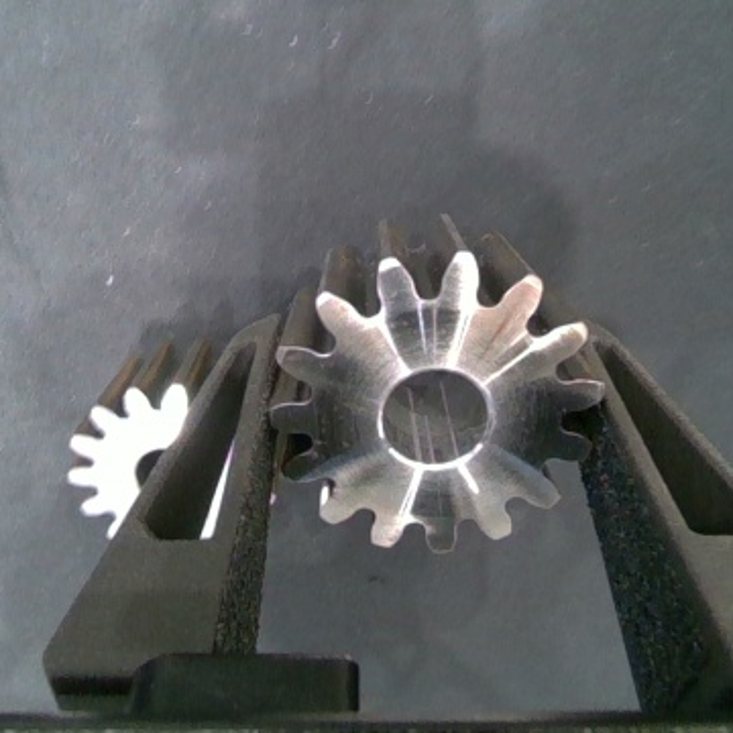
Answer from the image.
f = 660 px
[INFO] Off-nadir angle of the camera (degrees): 25
